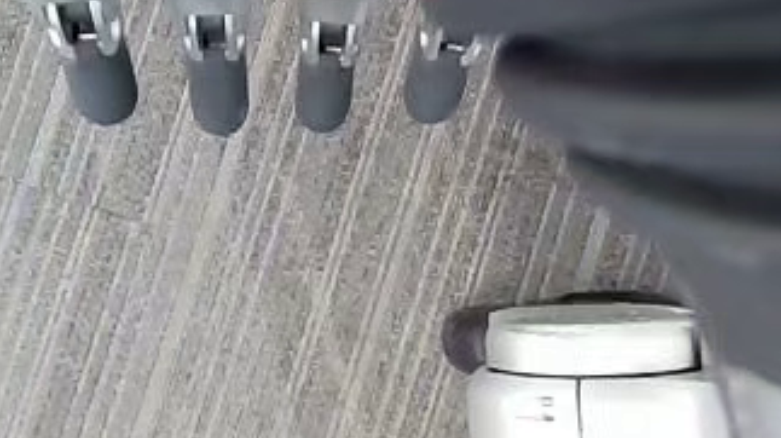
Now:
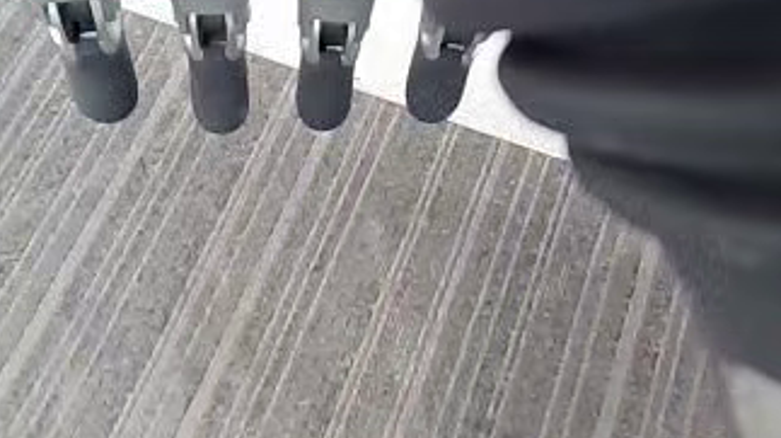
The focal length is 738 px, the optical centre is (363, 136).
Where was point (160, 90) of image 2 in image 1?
out of view
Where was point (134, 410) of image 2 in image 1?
[174, 161]
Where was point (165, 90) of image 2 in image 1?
out of view
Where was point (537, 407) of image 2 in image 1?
hidden
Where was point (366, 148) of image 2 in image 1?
out of view
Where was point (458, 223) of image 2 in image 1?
out of view
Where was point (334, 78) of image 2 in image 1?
on the gripper
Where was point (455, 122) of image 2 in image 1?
out of view
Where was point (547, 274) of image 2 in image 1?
out of view
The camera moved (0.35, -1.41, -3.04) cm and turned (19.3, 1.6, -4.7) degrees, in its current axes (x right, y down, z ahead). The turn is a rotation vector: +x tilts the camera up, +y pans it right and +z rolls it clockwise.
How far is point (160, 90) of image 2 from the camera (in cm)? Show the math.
Match in image 1: out of view, so can't triangulate
Depth by eye ≈ 67.4 cm
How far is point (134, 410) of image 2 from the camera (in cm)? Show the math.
Match in image 1: (174, 161)
Lens distortion: small
Corrected for the turn = (174, 161) rotated by (-19.3, -1.6, 4.7) degrees = (126, 405)
Parallax in x = 126 - 134 = -8 px, too small to triangulate
Depth by eye ≈ 57.5 cm
